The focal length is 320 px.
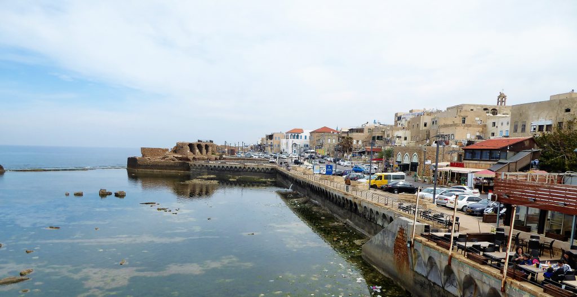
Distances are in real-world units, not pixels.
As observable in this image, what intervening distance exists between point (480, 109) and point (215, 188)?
6540 cm

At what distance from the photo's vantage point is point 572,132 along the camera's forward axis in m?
34.2

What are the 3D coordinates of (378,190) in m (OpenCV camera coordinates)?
(10.40, 4.76, 37.12)

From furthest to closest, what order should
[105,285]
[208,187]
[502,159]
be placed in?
[208,187]
[502,159]
[105,285]

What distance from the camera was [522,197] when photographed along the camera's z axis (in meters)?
14.3

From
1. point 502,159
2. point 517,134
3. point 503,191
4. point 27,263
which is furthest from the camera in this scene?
point 517,134

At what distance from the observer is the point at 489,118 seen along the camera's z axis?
64.6 metres

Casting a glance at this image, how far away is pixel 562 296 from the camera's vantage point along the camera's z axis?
9.12 metres

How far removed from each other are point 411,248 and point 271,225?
697 inches

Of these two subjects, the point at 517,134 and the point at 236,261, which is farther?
the point at 517,134

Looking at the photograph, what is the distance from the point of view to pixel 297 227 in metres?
31.0

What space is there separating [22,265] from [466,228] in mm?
27780

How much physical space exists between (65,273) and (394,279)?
19649 mm

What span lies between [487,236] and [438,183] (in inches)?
1152

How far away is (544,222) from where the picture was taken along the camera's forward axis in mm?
14391

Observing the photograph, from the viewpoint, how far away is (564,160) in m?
32.5

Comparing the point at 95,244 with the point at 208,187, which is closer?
the point at 95,244

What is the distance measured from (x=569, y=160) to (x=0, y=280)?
152ft

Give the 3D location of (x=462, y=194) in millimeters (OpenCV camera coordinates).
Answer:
(14833, 3906, 27469)

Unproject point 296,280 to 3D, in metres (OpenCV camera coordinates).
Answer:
(0.44, 7.66, 18.80)

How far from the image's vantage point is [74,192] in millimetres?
49625

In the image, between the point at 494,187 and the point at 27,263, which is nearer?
the point at 494,187

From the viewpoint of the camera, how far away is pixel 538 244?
528 inches
